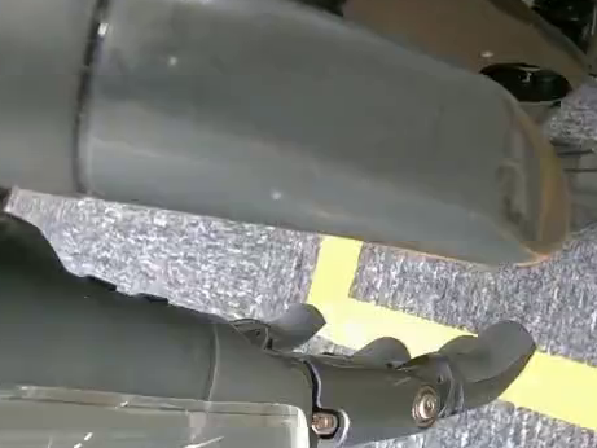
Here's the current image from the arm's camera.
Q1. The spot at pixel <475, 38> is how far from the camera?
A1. Around 23.4 cm.

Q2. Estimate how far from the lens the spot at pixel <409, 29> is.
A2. 23.7 cm or so.

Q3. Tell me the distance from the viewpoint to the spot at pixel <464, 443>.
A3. Somewhere near 60.0 cm.

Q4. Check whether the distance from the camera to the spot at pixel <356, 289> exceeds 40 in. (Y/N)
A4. N.

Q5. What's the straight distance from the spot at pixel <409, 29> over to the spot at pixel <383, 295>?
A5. Roughly 49.7 cm in a straight line.

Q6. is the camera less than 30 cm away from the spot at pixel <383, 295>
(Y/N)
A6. N.

